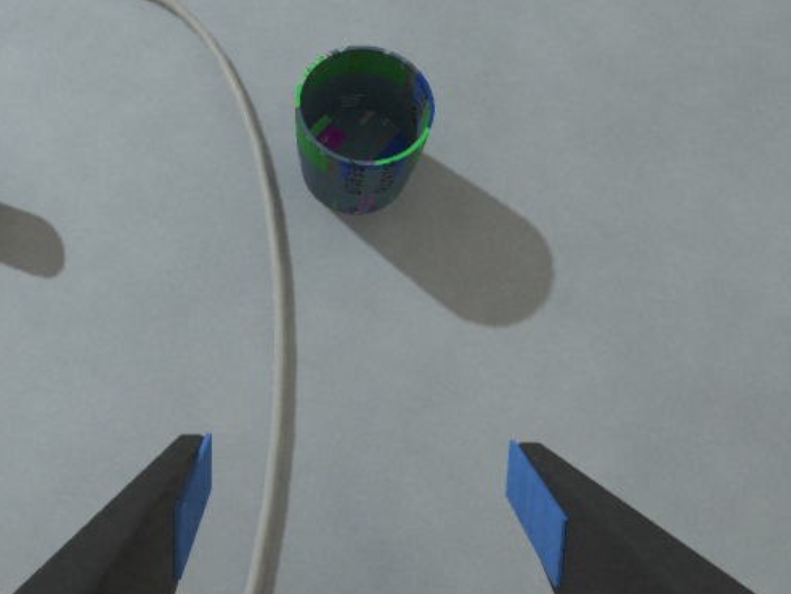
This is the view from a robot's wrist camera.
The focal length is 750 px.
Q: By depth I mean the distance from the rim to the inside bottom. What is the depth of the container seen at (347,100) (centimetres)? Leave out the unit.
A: 2.8
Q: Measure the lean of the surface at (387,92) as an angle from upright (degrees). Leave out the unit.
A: 3
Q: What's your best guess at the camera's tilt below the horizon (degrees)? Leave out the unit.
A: 69
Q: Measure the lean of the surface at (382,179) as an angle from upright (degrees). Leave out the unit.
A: 2
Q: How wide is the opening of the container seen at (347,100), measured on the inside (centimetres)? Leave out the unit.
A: 3.7
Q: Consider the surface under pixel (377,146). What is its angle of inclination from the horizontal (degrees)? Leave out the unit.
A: 0
